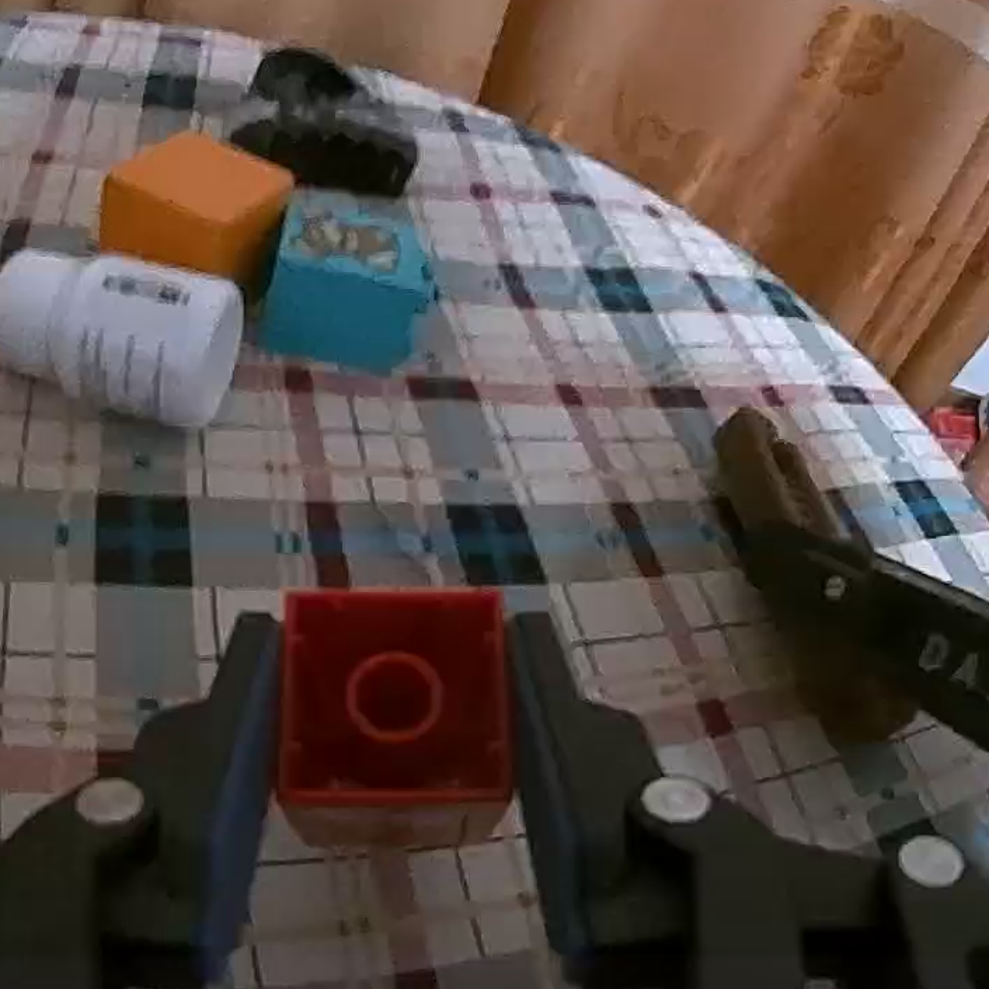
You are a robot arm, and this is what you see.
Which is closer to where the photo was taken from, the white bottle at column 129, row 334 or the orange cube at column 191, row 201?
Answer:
the white bottle
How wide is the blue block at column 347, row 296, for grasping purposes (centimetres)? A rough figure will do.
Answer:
4 centimetres
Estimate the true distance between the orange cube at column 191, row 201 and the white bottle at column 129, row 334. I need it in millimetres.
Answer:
46 millimetres
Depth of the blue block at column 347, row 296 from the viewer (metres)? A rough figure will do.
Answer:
0.22 metres
